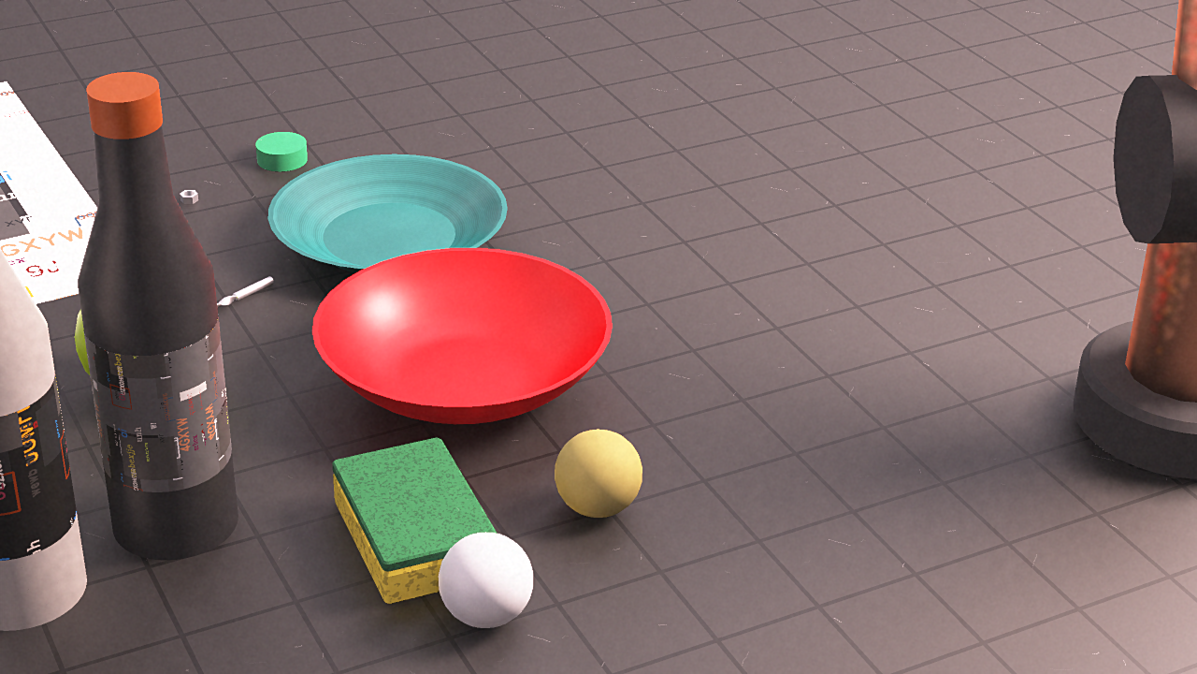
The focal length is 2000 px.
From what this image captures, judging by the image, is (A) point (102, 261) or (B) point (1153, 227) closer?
(A) point (102, 261)

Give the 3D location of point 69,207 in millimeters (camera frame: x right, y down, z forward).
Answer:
(-326, -80, 1233)

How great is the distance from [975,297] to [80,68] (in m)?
0.650

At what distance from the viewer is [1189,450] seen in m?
0.999

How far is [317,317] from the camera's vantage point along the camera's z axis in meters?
1.061

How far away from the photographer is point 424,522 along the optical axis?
0.932 m

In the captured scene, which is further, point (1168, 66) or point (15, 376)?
point (1168, 66)

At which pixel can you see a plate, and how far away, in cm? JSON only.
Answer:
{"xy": [385, 209], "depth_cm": 123.0}

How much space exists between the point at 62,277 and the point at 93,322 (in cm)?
29.3

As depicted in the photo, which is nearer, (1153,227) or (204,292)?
(204,292)

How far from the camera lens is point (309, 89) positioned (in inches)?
54.34

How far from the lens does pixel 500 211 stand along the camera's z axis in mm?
1195

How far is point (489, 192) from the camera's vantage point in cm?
121.8

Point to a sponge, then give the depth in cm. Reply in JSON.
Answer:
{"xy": [406, 513], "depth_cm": 93.8}

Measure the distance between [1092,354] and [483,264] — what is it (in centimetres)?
33.6

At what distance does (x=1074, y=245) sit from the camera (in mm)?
1214

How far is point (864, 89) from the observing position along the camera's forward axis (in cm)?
139.4

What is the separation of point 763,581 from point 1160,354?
239 millimetres

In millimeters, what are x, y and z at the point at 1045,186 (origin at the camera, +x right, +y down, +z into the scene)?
(285, -96, 1277)
